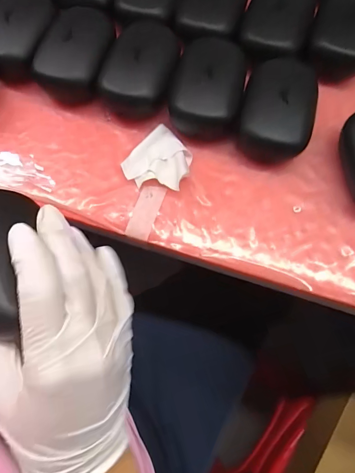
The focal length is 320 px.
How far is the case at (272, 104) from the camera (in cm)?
26.3
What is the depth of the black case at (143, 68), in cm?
28.0
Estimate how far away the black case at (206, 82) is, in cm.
27.3
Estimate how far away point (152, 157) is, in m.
0.263
